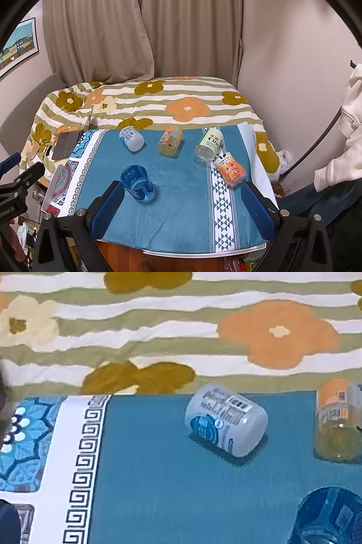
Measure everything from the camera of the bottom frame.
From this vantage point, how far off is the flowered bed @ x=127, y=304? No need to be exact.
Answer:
Maybe 1047 mm.
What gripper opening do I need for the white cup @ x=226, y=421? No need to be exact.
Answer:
90 mm or so.
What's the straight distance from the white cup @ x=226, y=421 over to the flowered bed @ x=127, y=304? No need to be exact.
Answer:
roughly 714 mm
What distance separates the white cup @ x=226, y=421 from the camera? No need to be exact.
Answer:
415 mm.
